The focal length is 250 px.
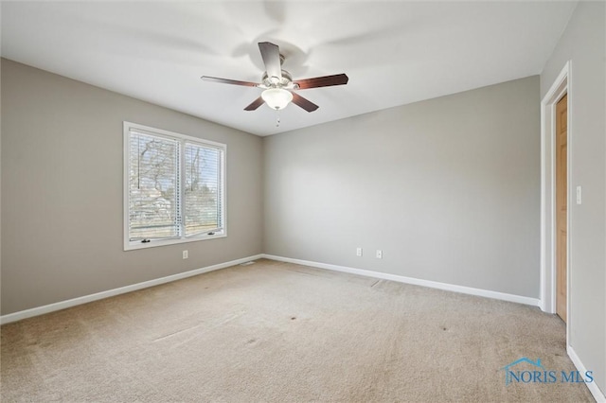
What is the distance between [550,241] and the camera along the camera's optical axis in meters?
2.67

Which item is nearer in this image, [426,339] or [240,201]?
[426,339]

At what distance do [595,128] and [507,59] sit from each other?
4.46ft

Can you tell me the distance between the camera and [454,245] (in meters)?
3.34

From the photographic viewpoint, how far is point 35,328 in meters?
2.37

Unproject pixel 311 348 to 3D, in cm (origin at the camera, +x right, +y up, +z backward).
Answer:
(7, -120, -207)

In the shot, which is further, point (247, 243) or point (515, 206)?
point (247, 243)

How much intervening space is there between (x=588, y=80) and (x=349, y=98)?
7.46 ft

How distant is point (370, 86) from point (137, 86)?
284 centimetres

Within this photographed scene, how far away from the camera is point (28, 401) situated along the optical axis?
1524 mm

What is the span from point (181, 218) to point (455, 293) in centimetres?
404

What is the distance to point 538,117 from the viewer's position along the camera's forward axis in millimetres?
2822

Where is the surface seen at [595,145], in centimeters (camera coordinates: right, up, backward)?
(182, 35, -158)

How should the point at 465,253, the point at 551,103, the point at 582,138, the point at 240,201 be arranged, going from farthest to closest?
the point at 240,201 → the point at 465,253 → the point at 551,103 → the point at 582,138

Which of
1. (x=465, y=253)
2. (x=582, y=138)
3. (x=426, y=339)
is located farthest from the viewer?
(x=465, y=253)

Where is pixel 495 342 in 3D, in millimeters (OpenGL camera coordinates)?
(1618, -1188, -2133)

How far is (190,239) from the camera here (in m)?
4.10

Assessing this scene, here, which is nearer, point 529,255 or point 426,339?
point 426,339

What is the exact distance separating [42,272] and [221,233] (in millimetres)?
2299

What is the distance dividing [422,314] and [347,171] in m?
2.39

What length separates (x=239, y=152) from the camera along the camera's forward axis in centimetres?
490

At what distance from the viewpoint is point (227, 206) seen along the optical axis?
4.70 metres

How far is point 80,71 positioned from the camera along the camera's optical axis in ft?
9.00
